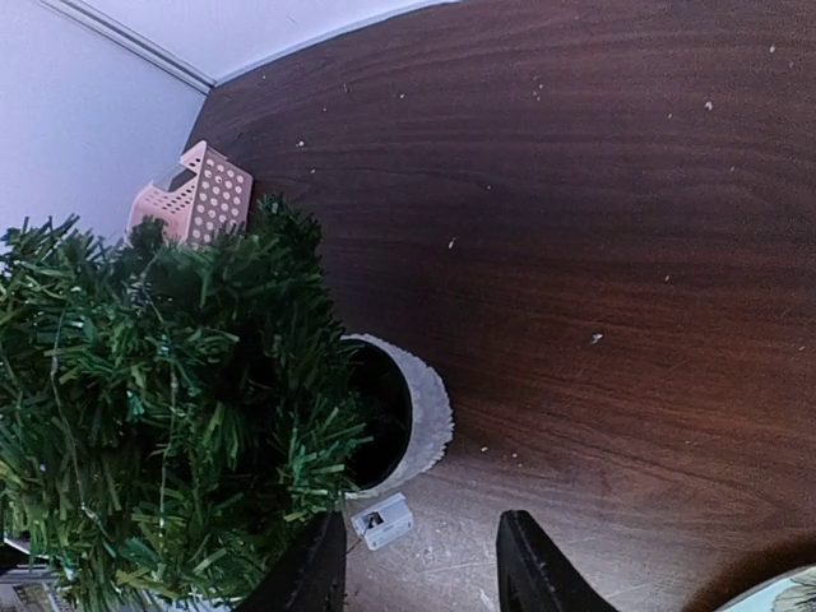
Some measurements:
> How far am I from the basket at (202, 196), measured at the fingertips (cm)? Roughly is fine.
The fingertips are 44 cm from the basket.
